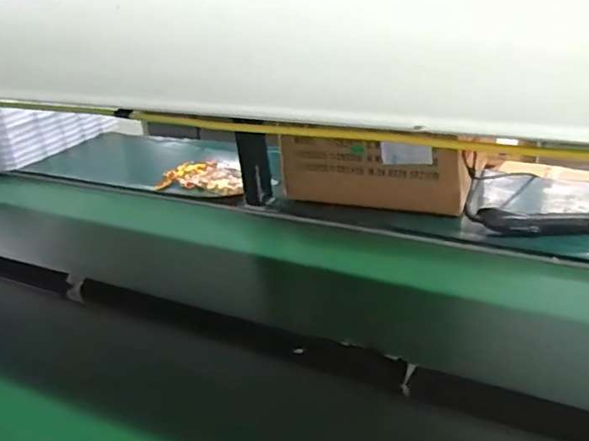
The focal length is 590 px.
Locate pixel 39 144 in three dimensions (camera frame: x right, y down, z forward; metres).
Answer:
(-0.634, -0.197, 1.542)

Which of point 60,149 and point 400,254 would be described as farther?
point 60,149

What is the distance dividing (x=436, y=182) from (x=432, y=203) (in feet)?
0.130

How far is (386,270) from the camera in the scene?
1099 millimetres

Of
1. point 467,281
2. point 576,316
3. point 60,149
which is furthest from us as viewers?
point 60,149

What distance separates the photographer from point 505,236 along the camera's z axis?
98.0 centimetres

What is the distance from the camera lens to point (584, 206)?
1.002 meters

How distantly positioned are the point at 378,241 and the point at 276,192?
0.223 meters

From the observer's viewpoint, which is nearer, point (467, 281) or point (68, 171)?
point (467, 281)

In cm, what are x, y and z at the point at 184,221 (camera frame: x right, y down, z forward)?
(-23.3, 0.0, 130.3)

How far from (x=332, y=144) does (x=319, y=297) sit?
1.354 ft

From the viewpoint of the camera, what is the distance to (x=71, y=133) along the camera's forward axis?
1671 millimetres

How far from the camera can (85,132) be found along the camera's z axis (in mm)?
1727

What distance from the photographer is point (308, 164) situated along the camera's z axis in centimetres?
110.2

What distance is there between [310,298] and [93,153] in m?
0.848

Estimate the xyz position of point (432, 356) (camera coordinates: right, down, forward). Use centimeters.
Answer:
(33.4, 32.1, 139.3)

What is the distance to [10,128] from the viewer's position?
148.3 centimetres

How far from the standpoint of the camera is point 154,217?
1.346 metres

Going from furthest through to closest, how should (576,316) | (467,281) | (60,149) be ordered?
(60,149), (467,281), (576,316)

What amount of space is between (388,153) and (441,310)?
46.8 centimetres

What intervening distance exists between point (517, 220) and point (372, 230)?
26.8 cm

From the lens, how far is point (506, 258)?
38.91 inches
